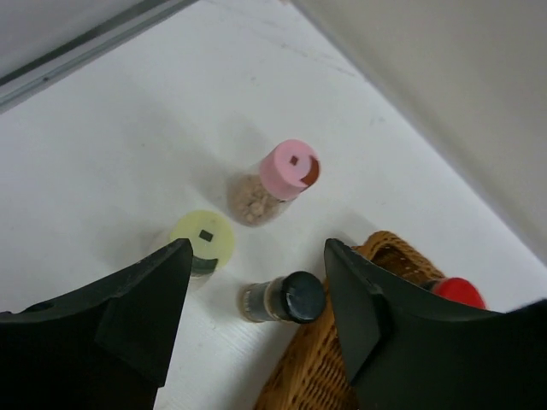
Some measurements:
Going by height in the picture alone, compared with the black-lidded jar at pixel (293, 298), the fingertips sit higher.
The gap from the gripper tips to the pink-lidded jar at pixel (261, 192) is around 172 millimetres.
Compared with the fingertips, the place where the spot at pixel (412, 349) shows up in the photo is lower.
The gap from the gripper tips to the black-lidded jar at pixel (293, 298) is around 122 millimetres.
